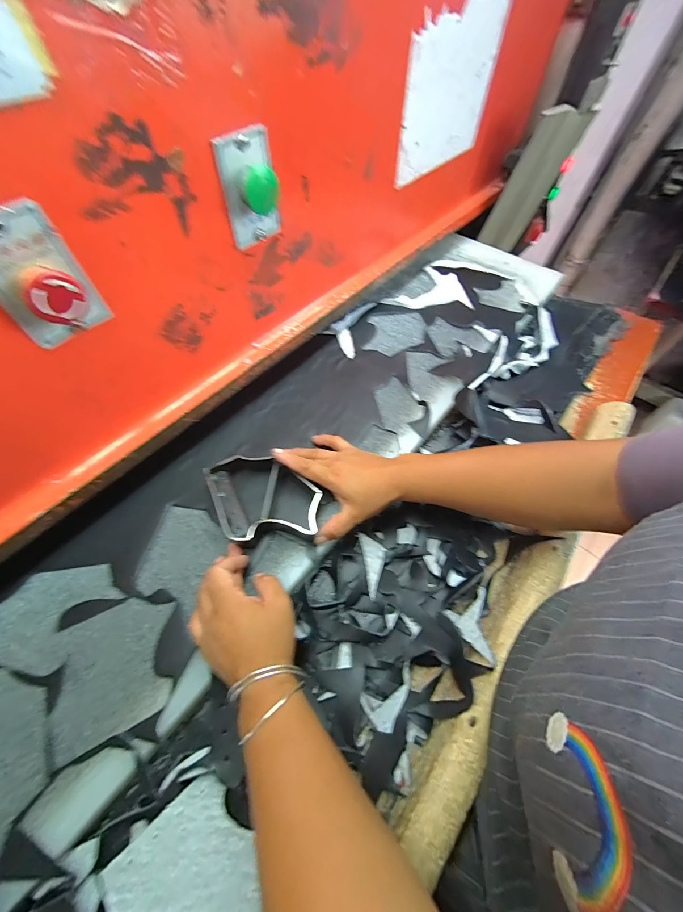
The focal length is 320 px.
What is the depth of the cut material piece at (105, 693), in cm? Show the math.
Edges: (174, 604), (56, 767)
True size ~ 20.0 cm
Size in the image = sqrt((174 - 56)**2 + (767 - 604)**2) = 201 px
Depth = focal length * true size / size in the image = 320 * 20.0 / 201 = 31.8 cm
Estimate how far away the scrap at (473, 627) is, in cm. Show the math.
Edges: (452, 610), (491, 667)
True size ~ 7.3 cm
Size in the image = sqrt((491 - 452)**2 + (667 - 610)**2) = 69 px
Depth = focal length * true size / size in the image = 320 * 7.3 / 69 = 33.9 cm
